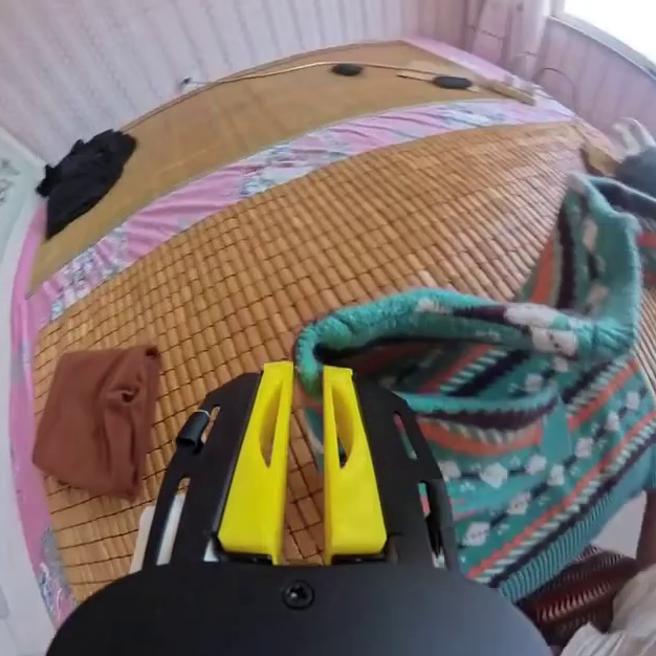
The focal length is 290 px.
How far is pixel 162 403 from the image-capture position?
418mm

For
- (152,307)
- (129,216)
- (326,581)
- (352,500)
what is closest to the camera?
(326,581)

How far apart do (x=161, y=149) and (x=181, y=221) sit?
459 millimetres

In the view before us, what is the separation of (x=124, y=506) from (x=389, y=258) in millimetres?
598

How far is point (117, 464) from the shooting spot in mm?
324

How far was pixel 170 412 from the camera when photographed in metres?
0.411

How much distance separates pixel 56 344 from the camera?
0.499 meters

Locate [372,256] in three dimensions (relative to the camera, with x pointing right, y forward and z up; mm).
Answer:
(77, 500, 123)

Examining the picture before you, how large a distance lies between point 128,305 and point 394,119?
32.02 inches

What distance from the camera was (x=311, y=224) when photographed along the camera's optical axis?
21.49 inches

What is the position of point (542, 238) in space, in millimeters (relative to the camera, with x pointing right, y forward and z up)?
(427, 493, 189)

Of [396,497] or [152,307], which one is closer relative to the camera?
[396,497]

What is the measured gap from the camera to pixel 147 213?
2.087ft

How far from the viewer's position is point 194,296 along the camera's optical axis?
19.74 inches

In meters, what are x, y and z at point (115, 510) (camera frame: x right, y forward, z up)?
(-0.339, 0.335, -0.283)

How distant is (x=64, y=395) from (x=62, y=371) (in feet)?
0.173

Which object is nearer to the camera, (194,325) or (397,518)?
(397,518)

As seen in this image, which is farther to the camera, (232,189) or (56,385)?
(232,189)

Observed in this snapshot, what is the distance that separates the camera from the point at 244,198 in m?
0.603

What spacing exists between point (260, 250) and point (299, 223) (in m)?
0.093

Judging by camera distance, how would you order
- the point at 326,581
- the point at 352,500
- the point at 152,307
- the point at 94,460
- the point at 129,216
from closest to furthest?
the point at 326,581, the point at 352,500, the point at 94,460, the point at 152,307, the point at 129,216

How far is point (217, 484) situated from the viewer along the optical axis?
0.066m
